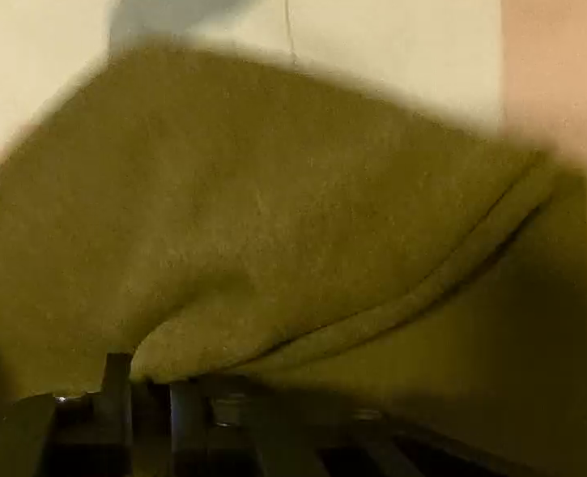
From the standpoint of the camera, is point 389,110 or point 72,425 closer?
point 72,425

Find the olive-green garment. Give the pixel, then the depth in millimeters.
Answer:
[240,203], 134 millimeters

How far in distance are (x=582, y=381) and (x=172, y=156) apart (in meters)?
0.108

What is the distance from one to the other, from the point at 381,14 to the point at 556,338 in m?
0.092

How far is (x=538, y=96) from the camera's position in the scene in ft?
0.472

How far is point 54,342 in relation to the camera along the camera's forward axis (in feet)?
0.476

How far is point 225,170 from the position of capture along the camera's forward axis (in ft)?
0.450

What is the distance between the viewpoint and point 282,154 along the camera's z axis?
0.135 m

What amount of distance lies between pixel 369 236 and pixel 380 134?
0.073ft

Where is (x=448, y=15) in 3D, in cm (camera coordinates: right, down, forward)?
(4.3, -5.8, 15.1)

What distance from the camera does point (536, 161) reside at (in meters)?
0.126

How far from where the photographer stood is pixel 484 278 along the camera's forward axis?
0.419ft

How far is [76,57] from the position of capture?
6.88 inches

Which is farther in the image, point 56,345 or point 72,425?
point 56,345

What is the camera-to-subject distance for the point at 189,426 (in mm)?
96

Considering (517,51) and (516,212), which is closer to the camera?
(516,212)

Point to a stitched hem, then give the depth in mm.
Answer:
(483, 236), 126 mm

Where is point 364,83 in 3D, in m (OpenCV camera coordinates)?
(0.019, -0.039, 0.152)

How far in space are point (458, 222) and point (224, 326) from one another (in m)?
0.055
